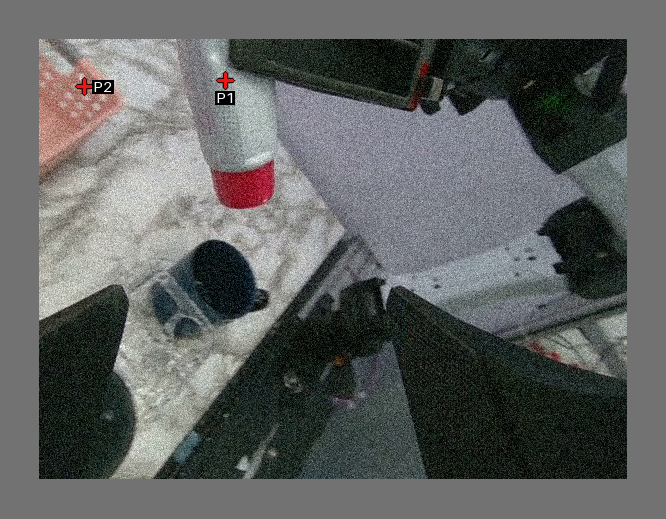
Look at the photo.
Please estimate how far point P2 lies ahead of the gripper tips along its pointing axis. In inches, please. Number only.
14.2
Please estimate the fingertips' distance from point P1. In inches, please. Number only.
3.0
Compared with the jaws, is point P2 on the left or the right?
left
